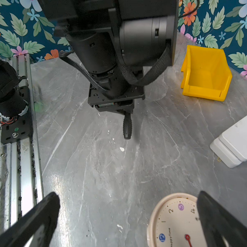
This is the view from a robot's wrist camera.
> For a straight-on approach to the cream clock at pixel [174, 222], what lateral and vertical repositioning does the gripper need first? (Unit: centimetres)
Roughly 8.9 centimeters to the right and 17.5 centimeters down.
> camera to the cream clock at pixel [174, 222] distance pls
(Unit: centimetres)
24.4 centimeters, roughly.
